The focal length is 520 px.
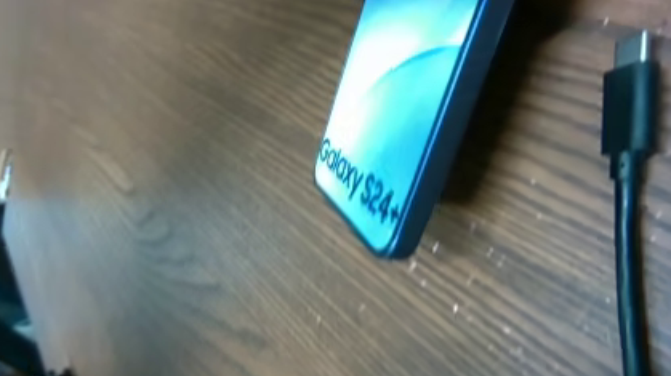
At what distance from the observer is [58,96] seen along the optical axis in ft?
1.727

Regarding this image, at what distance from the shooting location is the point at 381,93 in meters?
0.156

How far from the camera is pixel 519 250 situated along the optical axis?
0.145 m

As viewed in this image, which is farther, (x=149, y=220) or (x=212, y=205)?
(x=149, y=220)

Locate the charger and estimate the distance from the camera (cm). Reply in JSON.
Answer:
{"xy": [628, 84], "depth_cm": 12.6}

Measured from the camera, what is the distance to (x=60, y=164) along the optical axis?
505 millimetres

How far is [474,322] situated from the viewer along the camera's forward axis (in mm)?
153

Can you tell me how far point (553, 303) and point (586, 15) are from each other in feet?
0.241

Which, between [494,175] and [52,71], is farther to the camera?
[52,71]

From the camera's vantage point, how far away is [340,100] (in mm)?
175

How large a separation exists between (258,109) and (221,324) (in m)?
0.107

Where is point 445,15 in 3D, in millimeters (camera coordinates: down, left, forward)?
(-43, -27, 138)

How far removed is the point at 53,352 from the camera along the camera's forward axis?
48.3 cm

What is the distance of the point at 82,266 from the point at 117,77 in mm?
166

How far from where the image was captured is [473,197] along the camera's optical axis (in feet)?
0.515

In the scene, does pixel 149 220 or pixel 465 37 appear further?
pixel 149 220

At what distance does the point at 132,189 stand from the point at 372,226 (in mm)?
256

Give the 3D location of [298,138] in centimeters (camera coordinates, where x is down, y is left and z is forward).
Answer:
(-2.1, 1.6, 22.0)
